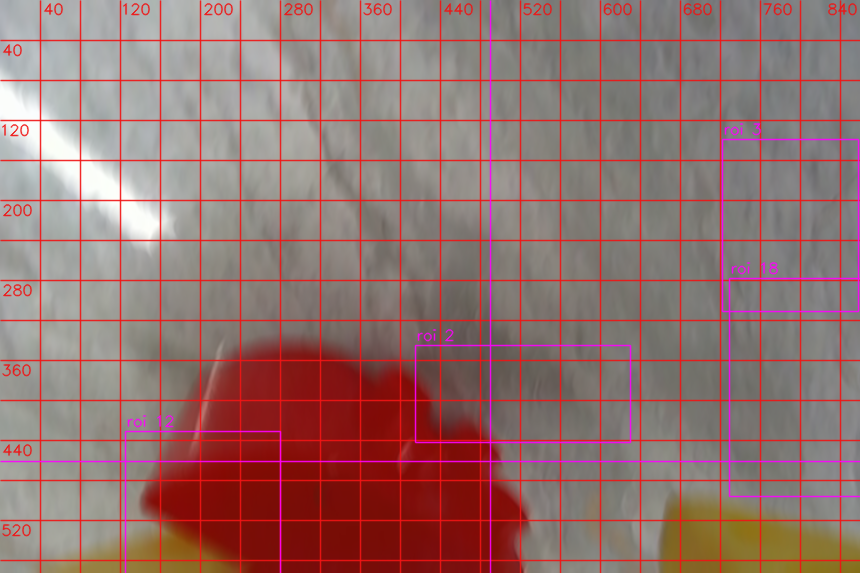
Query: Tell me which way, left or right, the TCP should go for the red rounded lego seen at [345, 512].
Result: left
